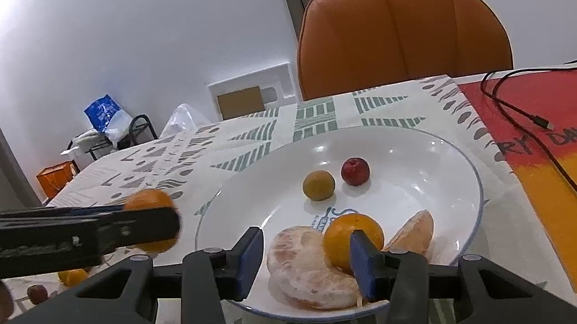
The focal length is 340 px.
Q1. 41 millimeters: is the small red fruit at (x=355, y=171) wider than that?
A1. No

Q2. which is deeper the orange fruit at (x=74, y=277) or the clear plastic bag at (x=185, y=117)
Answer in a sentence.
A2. The more distant is the clear plastic bag.

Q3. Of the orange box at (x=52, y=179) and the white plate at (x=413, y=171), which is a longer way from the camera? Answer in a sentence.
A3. The orange box sits farther back.

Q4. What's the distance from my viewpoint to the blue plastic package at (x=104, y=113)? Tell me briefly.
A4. About 1784 millimeters.

